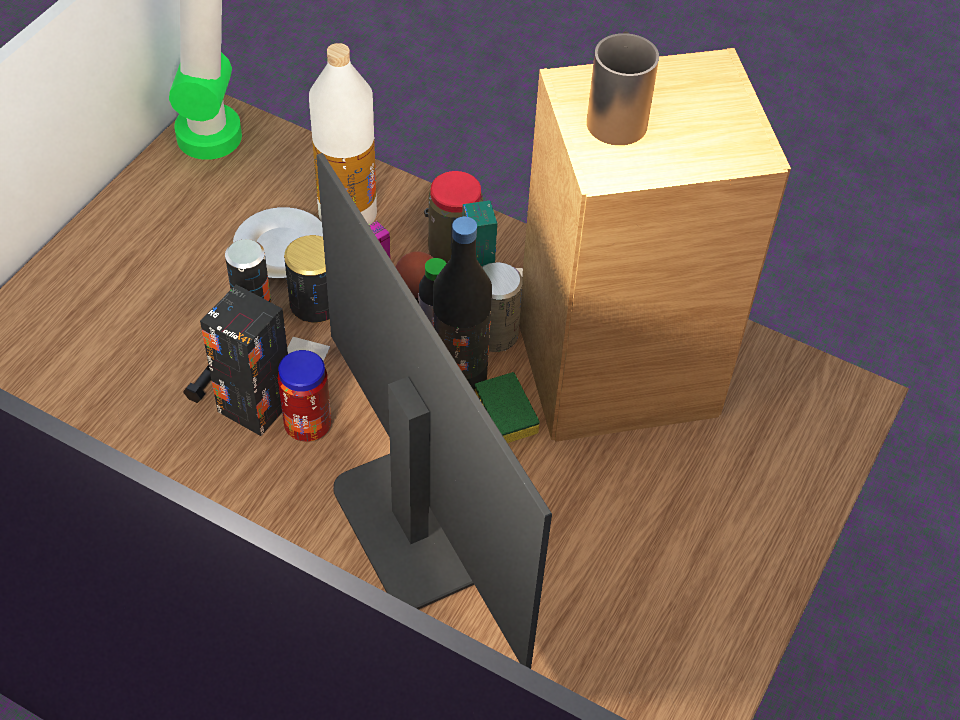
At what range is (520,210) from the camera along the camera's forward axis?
3.062m

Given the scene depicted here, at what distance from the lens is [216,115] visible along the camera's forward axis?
7.125ft

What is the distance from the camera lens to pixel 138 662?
1.832 metres

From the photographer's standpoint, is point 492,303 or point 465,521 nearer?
point 465,521

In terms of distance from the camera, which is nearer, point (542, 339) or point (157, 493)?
point (157, 493)

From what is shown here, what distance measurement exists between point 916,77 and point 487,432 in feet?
7.631

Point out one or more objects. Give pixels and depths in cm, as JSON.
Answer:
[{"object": "bottle", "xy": [464, 304], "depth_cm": 179.3}, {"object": "mug", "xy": [622, 93], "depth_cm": 152.6}]

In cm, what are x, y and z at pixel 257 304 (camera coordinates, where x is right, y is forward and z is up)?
(-27.9, 178.1, 6.9)

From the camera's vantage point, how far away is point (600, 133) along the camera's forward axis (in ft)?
5.189

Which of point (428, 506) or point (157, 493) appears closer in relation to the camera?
point (157, 493)

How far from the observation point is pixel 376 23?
3429 millimetres

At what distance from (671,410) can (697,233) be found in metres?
0.350

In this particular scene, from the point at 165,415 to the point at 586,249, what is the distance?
65.3 cm

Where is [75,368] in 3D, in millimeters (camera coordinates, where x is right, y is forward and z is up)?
(-555, 1953, -12)

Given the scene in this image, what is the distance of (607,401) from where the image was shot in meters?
1.853

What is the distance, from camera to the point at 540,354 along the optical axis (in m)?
1.897

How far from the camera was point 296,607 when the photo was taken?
1427mm

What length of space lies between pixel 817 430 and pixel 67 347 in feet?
3.404
